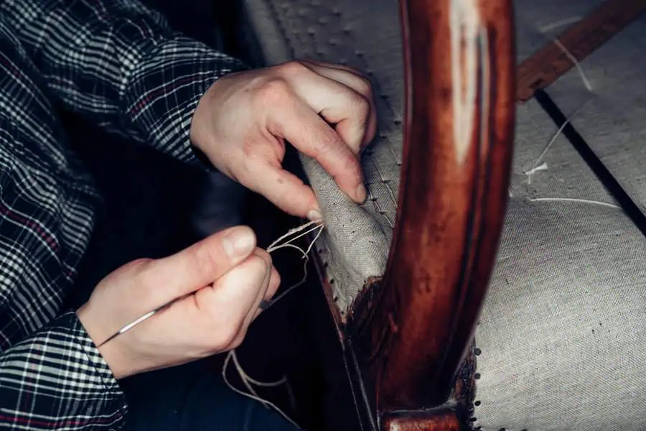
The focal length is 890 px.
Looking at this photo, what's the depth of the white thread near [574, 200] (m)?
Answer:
0.540 metres
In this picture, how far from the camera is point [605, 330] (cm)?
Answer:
50.3 centimetres
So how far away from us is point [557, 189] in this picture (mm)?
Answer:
548 millimetres
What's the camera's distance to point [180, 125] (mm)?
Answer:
633 millimetres
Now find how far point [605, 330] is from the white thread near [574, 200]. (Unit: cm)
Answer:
8.3 centimetres
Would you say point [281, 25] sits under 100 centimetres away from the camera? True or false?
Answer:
True
